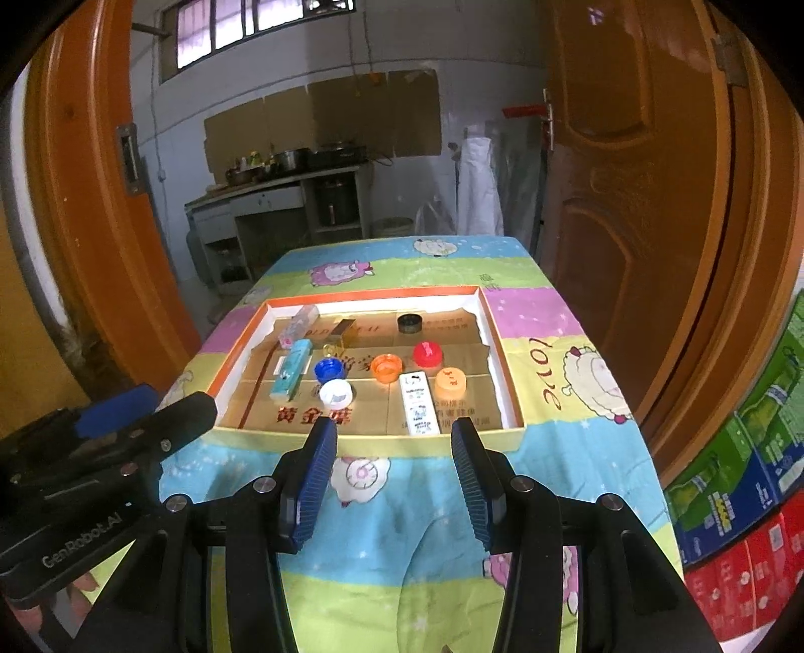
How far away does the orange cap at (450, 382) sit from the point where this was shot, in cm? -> 28.8
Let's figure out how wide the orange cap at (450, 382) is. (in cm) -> 3.0
